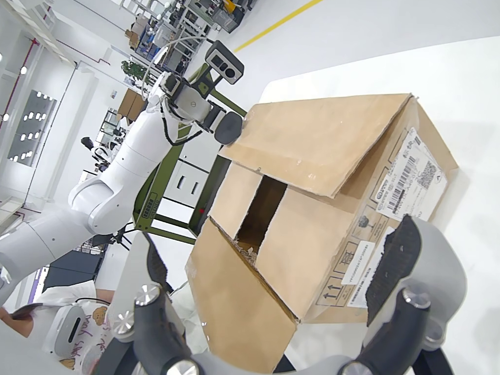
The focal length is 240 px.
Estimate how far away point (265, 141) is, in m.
0.356
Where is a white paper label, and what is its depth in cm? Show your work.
Pixel: (412, 187)
Edge pixels: (395, 218), (430, 152)
Apparent size = √((430 - 395)² + (218 - 152)²) = 75 px
Physical size ≈ 8.2 cm
Depth = focal length · physical size / apparent size = 240 · 8.2 / 75 = 26.2 cm
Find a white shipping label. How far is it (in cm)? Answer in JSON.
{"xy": [358, 298], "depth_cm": 27.0}
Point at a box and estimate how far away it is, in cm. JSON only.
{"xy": [321, 178], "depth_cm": 24.3}
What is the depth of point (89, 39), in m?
5.032
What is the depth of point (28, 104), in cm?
482.9
